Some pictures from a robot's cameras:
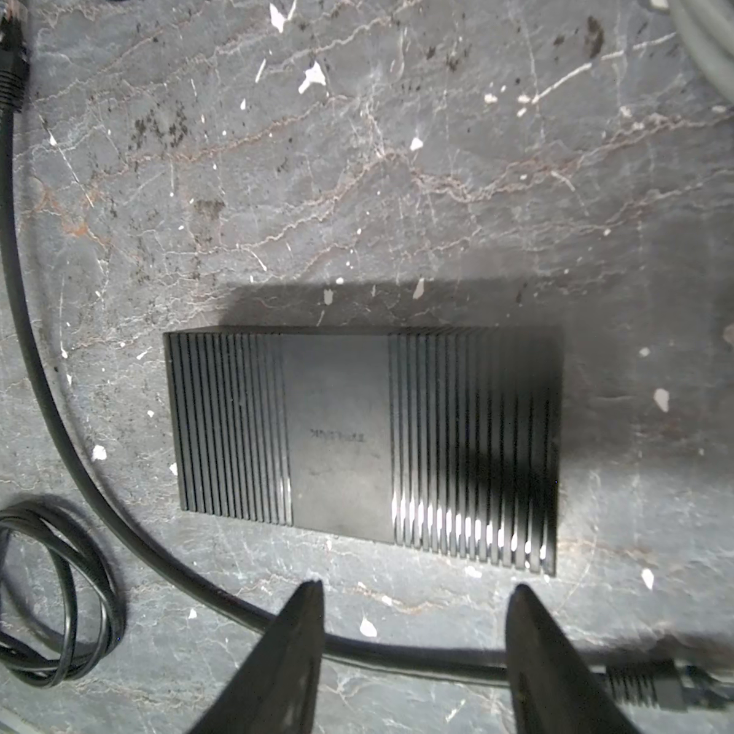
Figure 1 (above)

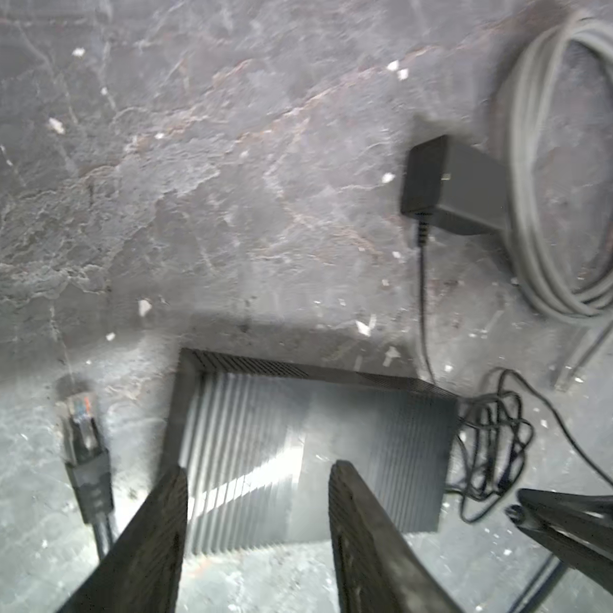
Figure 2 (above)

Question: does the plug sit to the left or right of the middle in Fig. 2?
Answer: right

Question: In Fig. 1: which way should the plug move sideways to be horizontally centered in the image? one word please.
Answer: right

